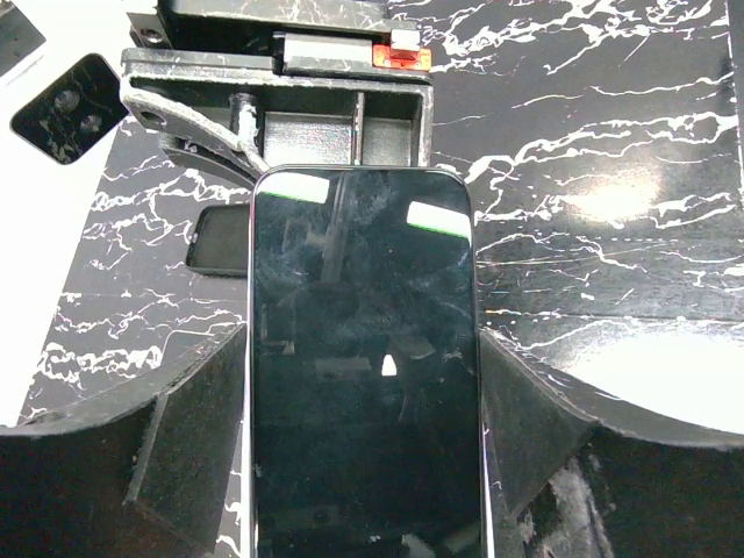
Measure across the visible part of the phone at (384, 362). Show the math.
Real span ≈ 6.7 cm
Endpoints: (247, 362), (477, 362)
Span in the image = 477 − 247 = 230 px
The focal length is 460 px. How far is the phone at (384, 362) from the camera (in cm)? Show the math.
Distance from the camera = focal length × real span ÷ span in the image = 460 × 6.7 ÷ 230 = 13.4 cm
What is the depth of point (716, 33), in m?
0.324
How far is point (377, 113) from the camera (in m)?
0.158
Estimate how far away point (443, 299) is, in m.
0.136
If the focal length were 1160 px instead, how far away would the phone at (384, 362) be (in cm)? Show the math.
Distance from the camera = focal length × real span ÷ span in the image = 1160 × 6.7 ÷ 230 = 33.8 cm
